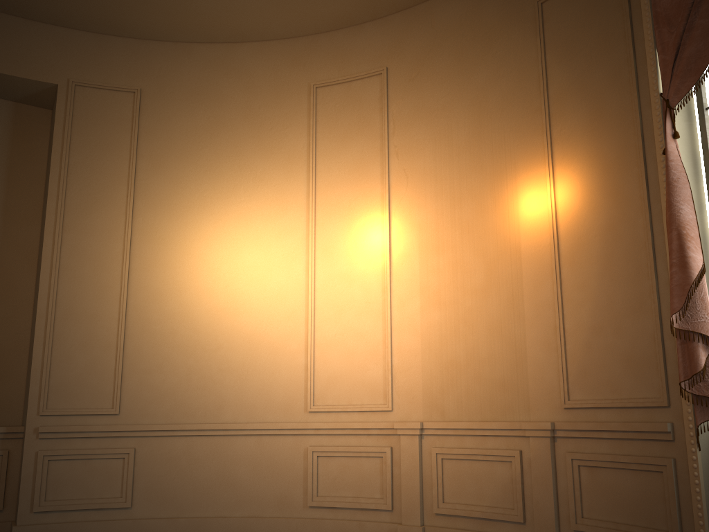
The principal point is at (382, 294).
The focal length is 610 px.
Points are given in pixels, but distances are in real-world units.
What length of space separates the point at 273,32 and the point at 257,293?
2.32m

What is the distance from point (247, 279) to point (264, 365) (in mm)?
738

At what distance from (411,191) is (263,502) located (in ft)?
8.82

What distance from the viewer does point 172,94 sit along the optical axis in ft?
17.9

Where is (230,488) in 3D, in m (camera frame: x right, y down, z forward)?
(-1.20, 1.53, 4.83)

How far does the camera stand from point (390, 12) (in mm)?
5168

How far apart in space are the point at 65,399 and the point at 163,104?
2628 mm

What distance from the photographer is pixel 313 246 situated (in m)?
5.07

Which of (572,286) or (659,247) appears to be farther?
(572,286)

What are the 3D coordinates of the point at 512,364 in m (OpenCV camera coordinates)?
(0.87, 0.47, 4.10)

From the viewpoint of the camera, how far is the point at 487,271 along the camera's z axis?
14.2ft

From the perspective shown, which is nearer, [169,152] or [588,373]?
[588,373]

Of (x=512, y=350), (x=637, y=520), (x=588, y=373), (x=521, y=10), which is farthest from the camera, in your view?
(x=521, y=10)

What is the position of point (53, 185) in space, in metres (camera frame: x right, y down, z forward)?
(-2.71, -0.90, 5.05)

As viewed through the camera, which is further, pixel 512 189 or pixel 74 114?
pixel 74 114

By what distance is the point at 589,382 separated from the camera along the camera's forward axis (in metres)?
3.68

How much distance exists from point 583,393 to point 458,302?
3.72ft

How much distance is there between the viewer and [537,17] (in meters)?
4.27

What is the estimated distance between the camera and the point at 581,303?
3.78m

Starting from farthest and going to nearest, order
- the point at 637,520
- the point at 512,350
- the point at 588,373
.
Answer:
1. the point at 512,350
2. the point at 588,373
3. the point at 637,520

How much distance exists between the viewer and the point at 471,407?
4263 mm

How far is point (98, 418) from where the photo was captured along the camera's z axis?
15.9 feet

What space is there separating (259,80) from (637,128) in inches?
132
